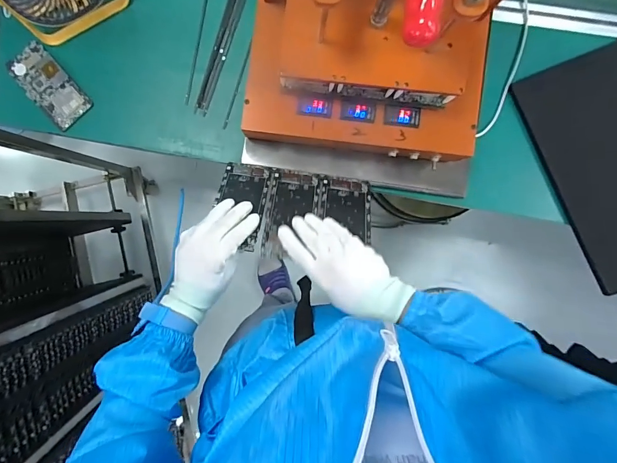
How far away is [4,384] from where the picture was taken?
1.753 feet

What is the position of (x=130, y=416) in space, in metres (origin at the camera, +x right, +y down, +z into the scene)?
(-0.183, 0.187, 0.375)

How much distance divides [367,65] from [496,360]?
1.120 ft

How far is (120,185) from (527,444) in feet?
3.998

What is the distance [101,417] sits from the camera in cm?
37.6

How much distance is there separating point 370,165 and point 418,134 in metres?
0.086

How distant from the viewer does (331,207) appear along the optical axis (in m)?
0.533

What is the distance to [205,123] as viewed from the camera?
57.0 cm

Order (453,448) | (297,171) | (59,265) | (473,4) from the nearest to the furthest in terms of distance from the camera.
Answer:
(453,448), (473,4), (297,171), (59,265)

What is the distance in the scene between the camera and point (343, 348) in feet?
1.055

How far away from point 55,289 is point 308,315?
841 millimetres

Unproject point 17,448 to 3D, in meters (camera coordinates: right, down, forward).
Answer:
(-0.445, 0.328, 0.546)

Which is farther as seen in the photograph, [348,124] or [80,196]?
[80,196]

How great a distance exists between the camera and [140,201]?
3.925 ft

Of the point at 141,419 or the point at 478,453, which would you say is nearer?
the point at 478,453

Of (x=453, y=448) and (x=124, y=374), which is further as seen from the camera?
(x=124, y=374)

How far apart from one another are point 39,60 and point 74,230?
64.2cm

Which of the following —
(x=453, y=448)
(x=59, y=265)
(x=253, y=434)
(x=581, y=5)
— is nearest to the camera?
(x=453, y=448)

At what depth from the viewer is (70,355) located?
706 mm

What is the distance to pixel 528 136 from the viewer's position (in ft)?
1.968

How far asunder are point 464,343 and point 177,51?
577 mm

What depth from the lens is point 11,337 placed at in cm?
56.6

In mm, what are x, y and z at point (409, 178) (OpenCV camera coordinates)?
(152, -85, 580)
